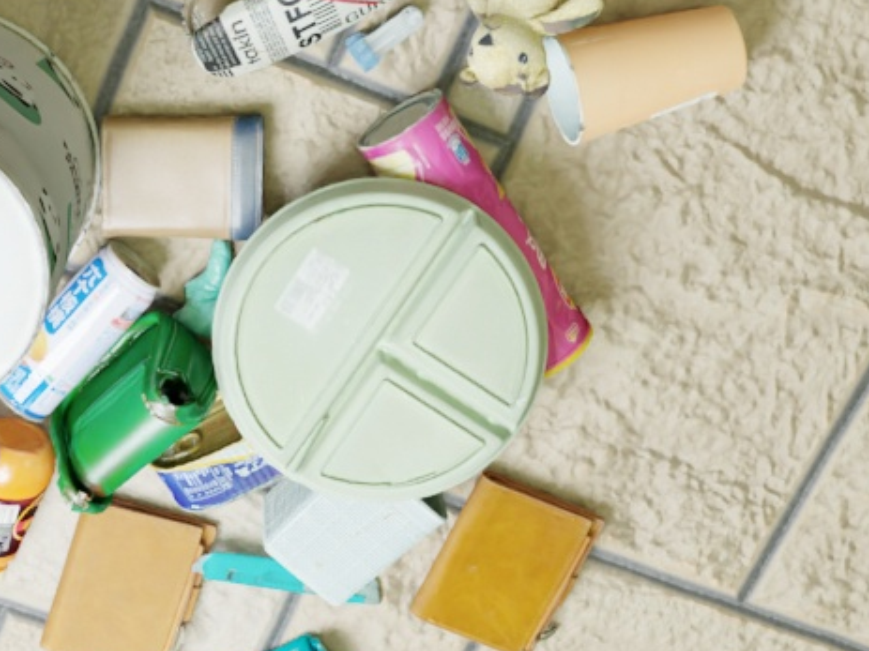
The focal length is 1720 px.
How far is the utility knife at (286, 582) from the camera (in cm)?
131.2
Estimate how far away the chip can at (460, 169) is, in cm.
120.6
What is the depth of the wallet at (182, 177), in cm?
120.3
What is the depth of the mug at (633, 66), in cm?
117.0
